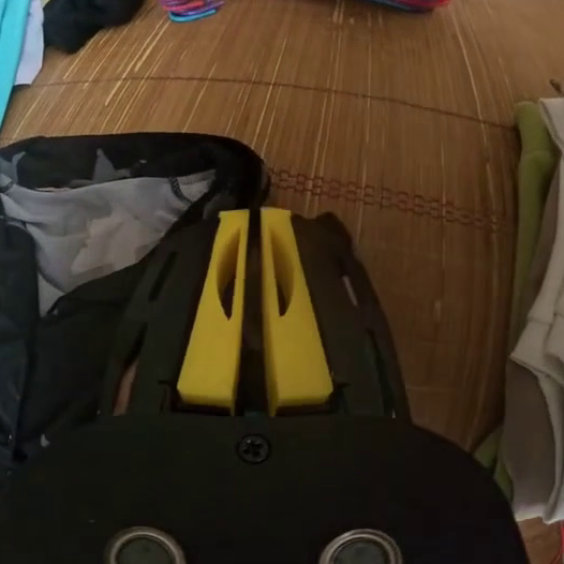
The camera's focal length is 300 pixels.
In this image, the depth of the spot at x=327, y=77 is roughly 0.251 m.
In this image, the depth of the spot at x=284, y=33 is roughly 0.267 m.
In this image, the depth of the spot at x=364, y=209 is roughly 0.227 m.
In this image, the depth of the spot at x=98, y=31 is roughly 0.297 m.
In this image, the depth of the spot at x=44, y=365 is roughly 0.189 m.
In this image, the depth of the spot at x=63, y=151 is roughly 0.226 m.
